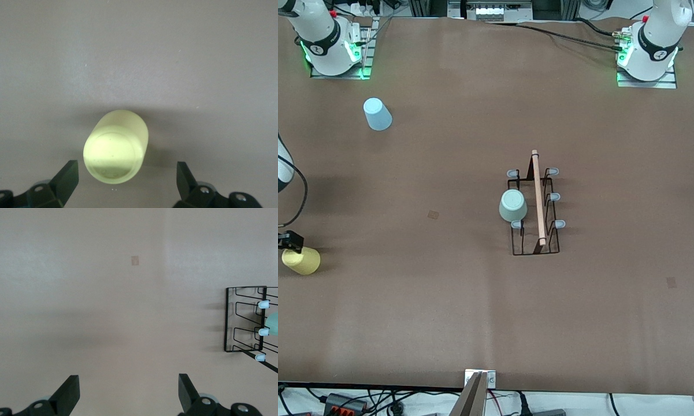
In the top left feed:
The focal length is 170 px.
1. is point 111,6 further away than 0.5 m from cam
no
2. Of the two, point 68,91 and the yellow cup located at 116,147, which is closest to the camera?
the yellow cup located at 116,147
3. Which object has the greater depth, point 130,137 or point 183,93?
point 183,93
